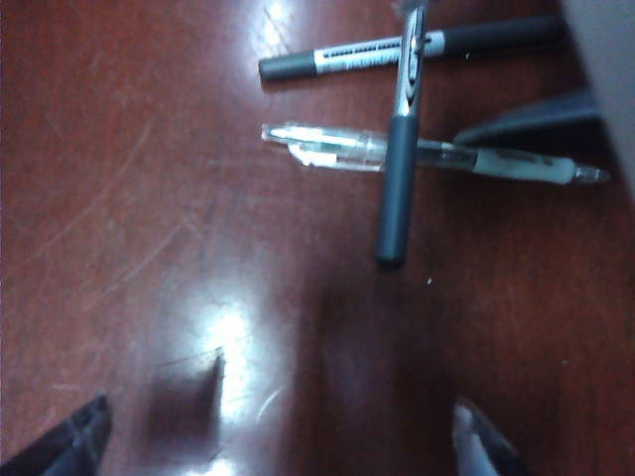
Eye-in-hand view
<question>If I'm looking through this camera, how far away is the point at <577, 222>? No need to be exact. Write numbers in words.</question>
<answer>nineteen centimetres</answer>
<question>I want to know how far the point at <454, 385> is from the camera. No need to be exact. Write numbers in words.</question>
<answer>seventeen centimetres</answer>
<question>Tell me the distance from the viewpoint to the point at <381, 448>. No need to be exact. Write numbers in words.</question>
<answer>seventeen centimetres</answer>
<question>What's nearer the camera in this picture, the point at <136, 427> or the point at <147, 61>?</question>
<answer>the point at <136, 427></answer>
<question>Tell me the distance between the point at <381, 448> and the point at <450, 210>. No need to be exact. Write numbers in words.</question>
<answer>ten centimetres</answer>
